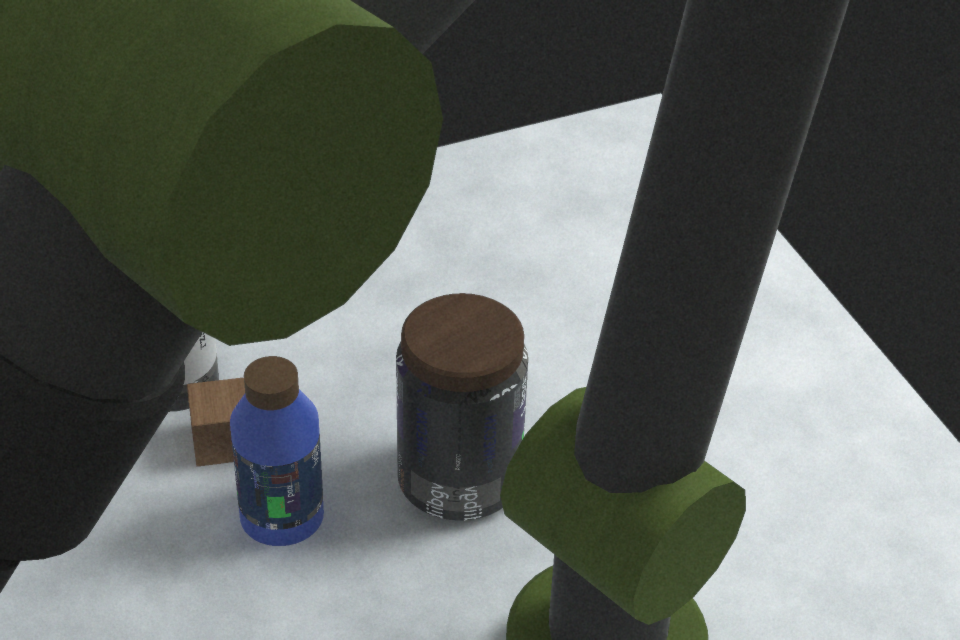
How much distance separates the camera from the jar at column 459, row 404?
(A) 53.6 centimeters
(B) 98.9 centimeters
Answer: (B)
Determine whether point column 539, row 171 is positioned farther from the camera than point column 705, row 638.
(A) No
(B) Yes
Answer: (B)
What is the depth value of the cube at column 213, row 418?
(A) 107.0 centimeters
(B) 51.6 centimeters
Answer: (A)
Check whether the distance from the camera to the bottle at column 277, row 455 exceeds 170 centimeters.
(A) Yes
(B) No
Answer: (B)
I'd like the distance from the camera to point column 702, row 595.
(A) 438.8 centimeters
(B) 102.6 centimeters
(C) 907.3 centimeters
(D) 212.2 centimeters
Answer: (B)
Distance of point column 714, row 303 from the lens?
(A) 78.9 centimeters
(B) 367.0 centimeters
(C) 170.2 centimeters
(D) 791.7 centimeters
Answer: (A)
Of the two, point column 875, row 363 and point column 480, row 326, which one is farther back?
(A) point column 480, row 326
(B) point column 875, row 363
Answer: (B)
